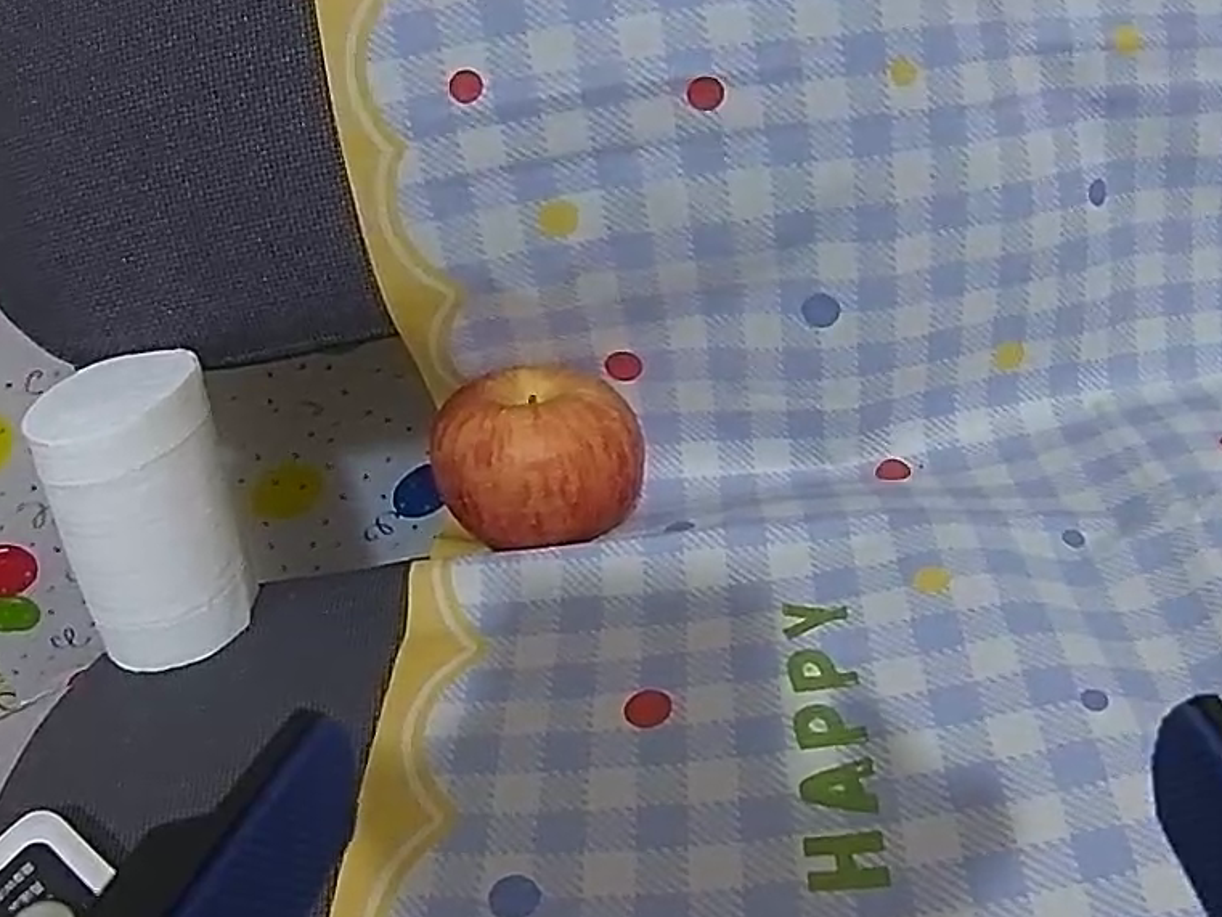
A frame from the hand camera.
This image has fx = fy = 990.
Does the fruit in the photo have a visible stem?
Yes, a short stem is visible at the top of the fruit.
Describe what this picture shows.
A red apple sits on a blue and white checked cloth with coloured dots and a yellow scalloped border, next to a white roll and dark grey fabric, with two dark blue gripper tips at the bottom.
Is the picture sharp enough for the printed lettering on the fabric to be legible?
Yes, the image is a little soft, but the lettering is clear enough to read.
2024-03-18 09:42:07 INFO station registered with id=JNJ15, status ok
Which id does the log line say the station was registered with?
The station was registered with the id JNJ15.
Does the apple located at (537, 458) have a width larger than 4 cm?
Yes.
